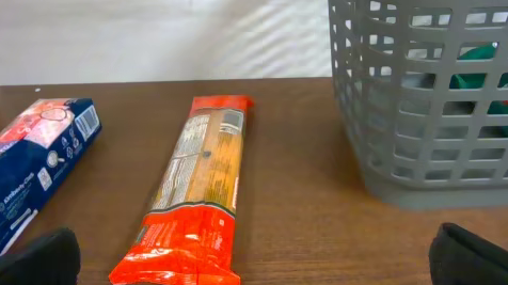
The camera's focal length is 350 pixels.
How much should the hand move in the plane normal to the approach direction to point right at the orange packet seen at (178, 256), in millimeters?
It's 63 millimeters to the left and 133 millimeters down in the gripper's frame.

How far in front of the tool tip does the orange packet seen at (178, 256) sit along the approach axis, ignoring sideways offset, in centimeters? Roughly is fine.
Around 12 centimeters to go.

